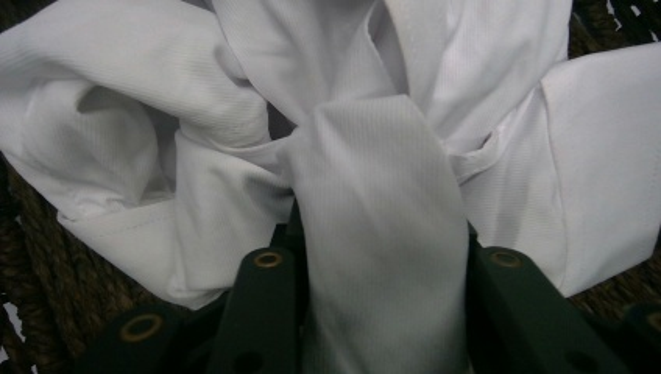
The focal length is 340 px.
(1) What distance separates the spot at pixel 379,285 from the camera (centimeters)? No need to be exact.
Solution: 7 cm
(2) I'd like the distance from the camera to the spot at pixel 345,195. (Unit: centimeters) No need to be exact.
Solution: 7 cm
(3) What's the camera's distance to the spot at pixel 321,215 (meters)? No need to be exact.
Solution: 0.07 m
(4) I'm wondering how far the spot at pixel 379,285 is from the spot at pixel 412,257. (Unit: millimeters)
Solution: 9 mm
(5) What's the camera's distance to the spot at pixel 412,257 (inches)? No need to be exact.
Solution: 3 in
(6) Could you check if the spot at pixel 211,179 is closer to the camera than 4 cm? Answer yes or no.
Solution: No
